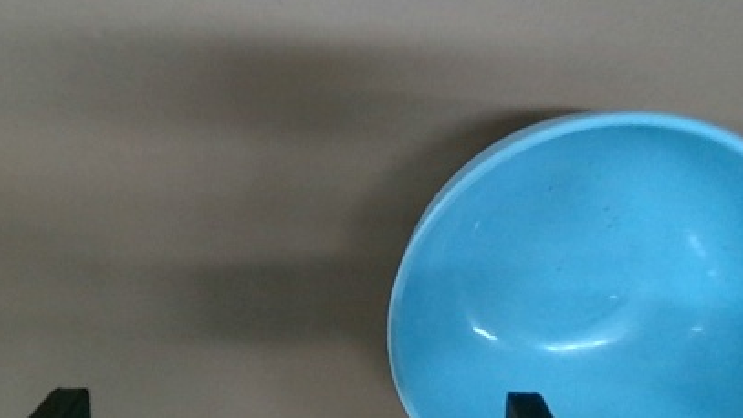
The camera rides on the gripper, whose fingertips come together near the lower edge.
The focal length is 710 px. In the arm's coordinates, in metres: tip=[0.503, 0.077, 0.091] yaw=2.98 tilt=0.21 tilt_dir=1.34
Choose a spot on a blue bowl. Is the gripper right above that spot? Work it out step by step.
Blue bowl: at (625, 265)
Spot straight below the gripper: (320, 231)
Gap right in the image ≈ 0.108 m
Gap up in the image ≈ -0.010 m
Image right, in the arm's axes = (cos(yaw), sin(yaw)) = (cos(2.98), sin(2.98)) = (-0.987, 0.161)
Image up, in the arm's axes = (-sin(yaw), cos(yaw)) = (-0.161, -0.987)
Move = gap right × image right + gap up × image up = 0.108 × (-0.987, 0.161) + (-0.010) × (-0.161, -0.987) = (-0.105, 0.027) m
Goal = tip + move = (0.503, 0.077) + (-0.105, 0.027) = (0.398, 0.104) m
Length of the move = √((-0.105)² + 0.027²) = 0.108 m
Lined up (within 0.02 m)? 0.108 ≥ 0.02, so no
